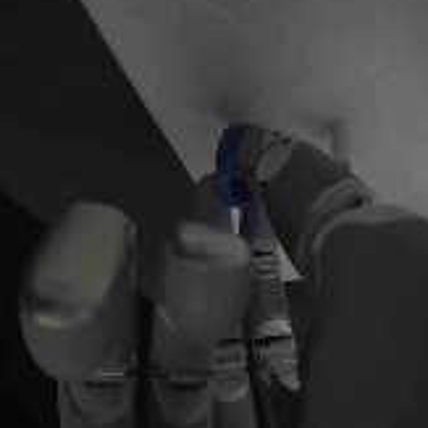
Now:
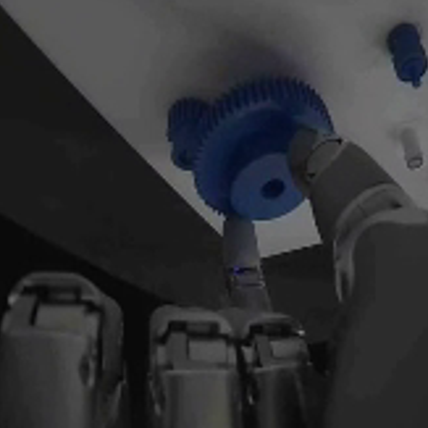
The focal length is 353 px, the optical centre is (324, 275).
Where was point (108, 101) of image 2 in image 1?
[153, 84]
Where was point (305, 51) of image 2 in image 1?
[388, 76]
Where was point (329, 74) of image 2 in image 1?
[405, 107]
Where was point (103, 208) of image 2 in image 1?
[120, 203]
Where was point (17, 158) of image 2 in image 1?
[30, 130]
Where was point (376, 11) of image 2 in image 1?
out of view
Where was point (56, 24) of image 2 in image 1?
out of view
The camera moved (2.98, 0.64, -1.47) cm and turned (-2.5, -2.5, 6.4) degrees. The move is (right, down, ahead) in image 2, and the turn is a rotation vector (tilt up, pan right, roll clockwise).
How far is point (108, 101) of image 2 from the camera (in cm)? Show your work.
In image 1: (153, 84)
Lens distortion: too large to triangulate
Depth by eye ≈ 13.2 cm
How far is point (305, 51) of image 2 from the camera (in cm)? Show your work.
In image 1: (388, 76)
Lens distortion: too large to triangulate
Depth by eye ≈ 13.4 cm
